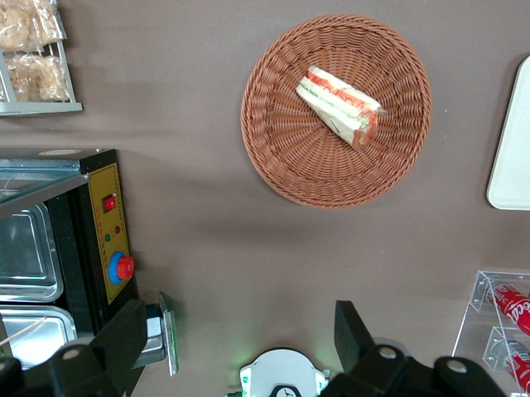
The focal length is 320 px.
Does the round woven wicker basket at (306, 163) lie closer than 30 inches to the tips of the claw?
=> Yes.
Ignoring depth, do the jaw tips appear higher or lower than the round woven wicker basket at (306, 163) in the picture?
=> Lower.
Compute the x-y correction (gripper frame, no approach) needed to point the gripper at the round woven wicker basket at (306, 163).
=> 3.3 inches to the right, 2.1 inches up.
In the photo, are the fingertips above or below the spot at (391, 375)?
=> Above.
